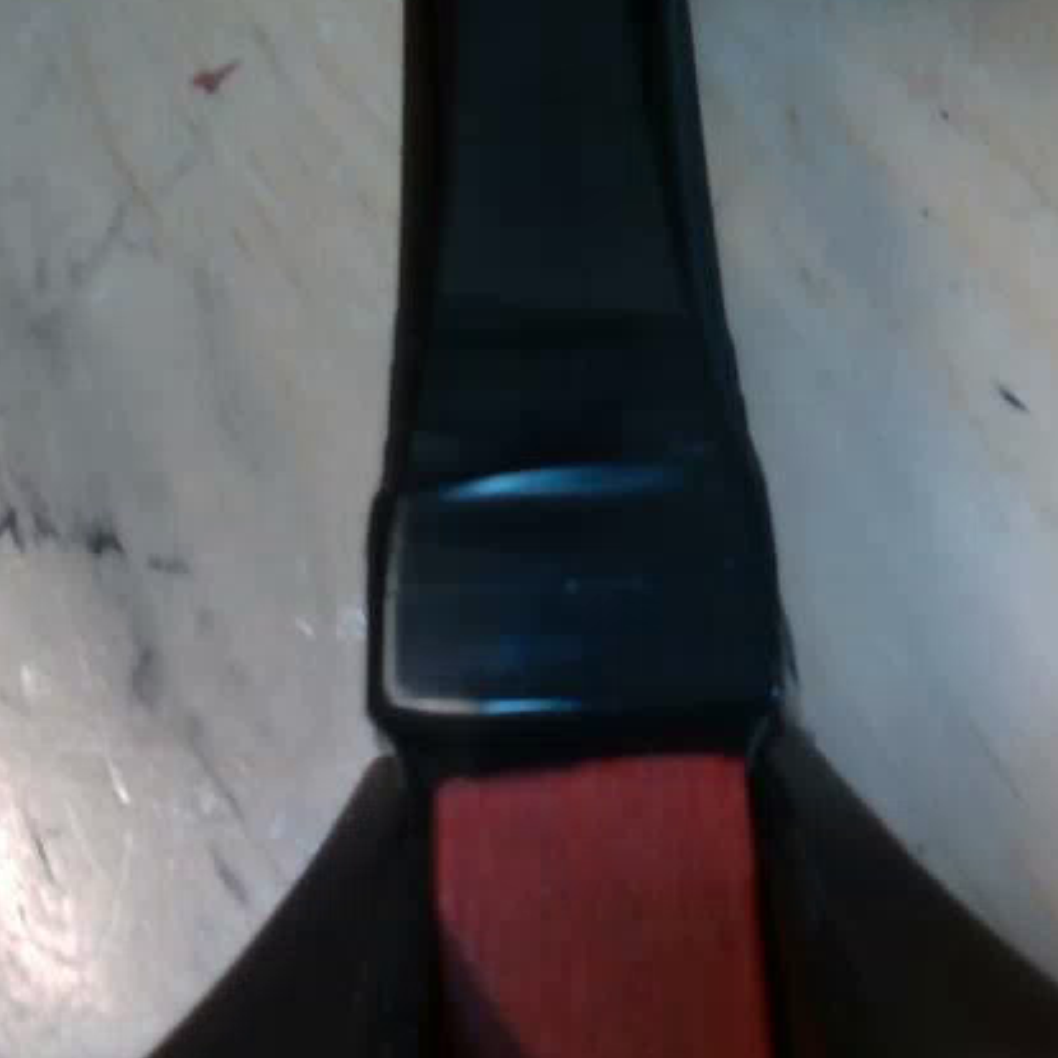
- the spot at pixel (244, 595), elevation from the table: 0 mm.
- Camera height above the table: 170 mm.
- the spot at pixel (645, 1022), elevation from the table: 74 mm.
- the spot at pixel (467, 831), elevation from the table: 76 mm.
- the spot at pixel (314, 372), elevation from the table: 0 mm.
